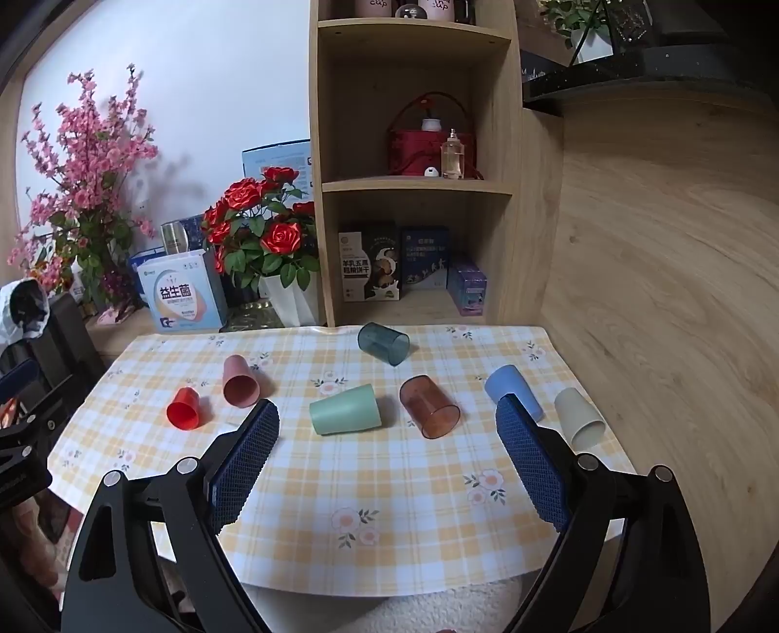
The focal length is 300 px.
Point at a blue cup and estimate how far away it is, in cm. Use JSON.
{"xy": [507, 379], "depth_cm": 48.8}
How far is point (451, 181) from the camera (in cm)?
56.8
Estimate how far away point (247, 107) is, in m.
0.737
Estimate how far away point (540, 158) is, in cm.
53.5
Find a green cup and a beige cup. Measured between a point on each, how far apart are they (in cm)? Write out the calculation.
Green cup: pixel (353, 409), depth ≈ 45.2 cm
Beige cup: pixel (583, 425), depth ≈ 37.9 cm
Difference in the image plane ≈ 36.1 cm
Depth difference = 45.2 - 37.9 = 7.3 cm
Total distance = sqrt(difference in the image plane^2 + depth difference^2) = sqrt(36.1^2 + 7.3^2) = 36.8 cm
